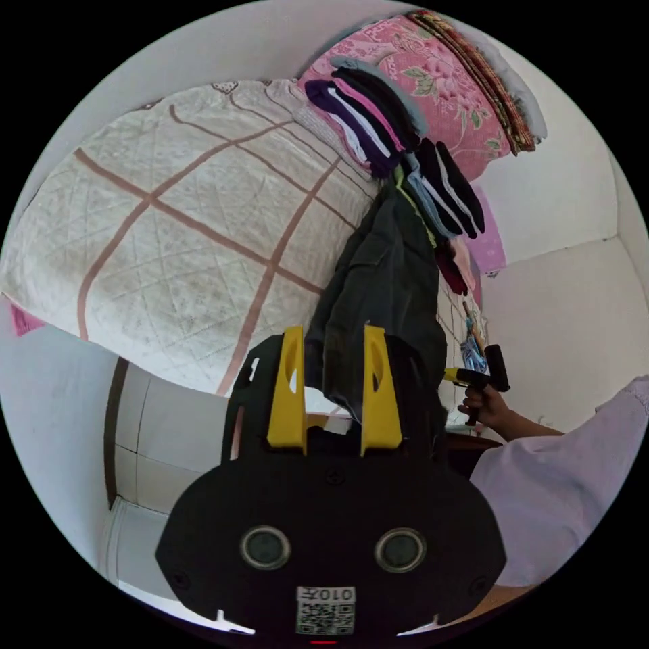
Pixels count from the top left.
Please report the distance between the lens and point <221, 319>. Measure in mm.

210

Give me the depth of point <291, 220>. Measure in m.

0.31

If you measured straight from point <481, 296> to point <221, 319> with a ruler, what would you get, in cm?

255

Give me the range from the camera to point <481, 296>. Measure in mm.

1785

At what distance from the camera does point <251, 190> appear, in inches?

10

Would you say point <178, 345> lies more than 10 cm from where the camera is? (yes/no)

Yes

